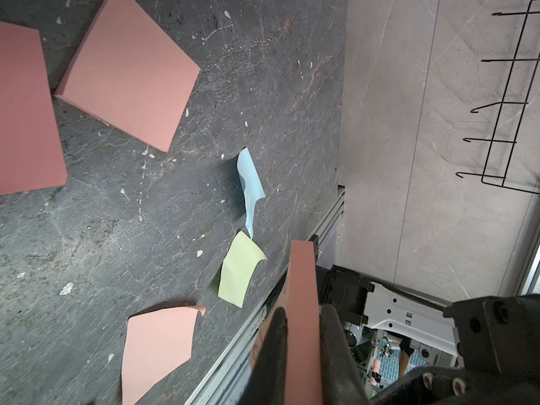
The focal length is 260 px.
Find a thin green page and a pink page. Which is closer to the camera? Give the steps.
Thin green page: at (242, 258), depth ≈ 33.8 cm
Pink page: at (131, 76), depth ≈ 17.7 cm
Depths: 17.7 < 33.8
Answer: pink page
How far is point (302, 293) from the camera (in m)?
0.09
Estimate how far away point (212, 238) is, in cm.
28.2
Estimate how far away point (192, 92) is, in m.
0.23
